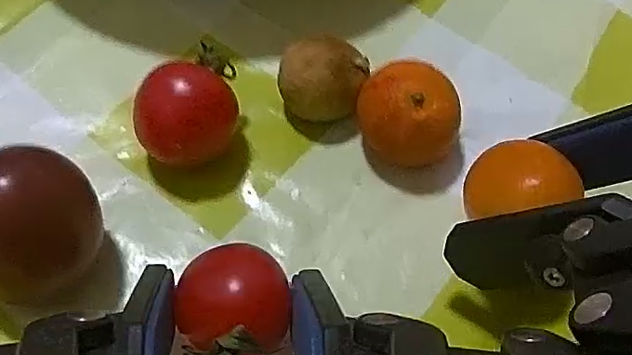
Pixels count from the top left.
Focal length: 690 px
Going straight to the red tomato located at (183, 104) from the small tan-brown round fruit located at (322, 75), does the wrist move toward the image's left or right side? left
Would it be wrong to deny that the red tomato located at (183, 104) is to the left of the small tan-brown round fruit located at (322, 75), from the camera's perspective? yes
